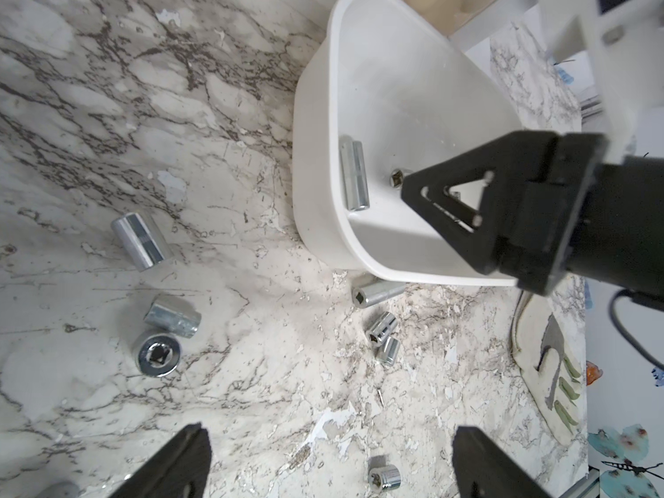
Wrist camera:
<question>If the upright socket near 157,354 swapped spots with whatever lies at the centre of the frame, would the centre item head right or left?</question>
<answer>left</answer>
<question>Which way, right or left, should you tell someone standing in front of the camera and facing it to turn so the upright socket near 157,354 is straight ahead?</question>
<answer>right</answer>
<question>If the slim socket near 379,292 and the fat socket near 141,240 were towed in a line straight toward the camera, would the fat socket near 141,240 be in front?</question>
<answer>yes</answer>
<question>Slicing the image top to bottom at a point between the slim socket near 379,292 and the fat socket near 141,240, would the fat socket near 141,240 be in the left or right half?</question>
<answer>left</answer>
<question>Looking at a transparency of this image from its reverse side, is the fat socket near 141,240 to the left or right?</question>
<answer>right</answer>
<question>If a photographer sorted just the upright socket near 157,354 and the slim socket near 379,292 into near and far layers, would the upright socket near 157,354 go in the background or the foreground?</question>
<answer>the foreground</answer>
